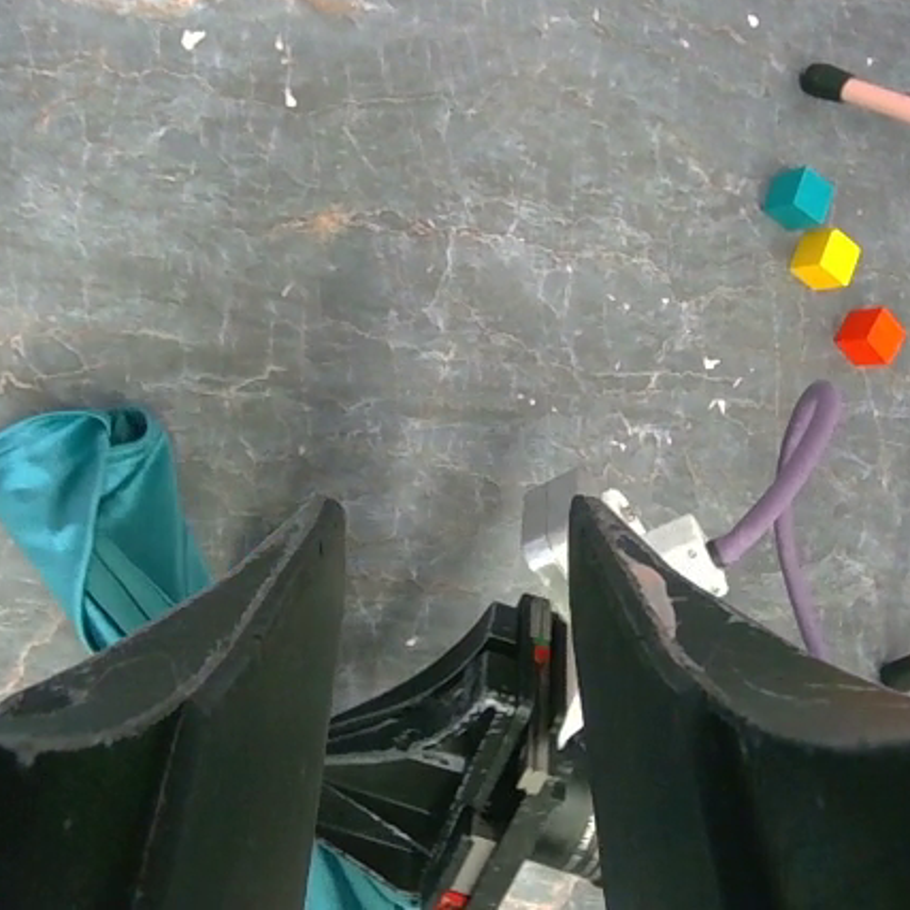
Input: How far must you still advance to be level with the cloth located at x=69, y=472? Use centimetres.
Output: About 12.3 centimeters, forward only.
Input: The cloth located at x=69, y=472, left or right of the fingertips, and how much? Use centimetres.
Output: Should be 14.8 centimeters to the left.
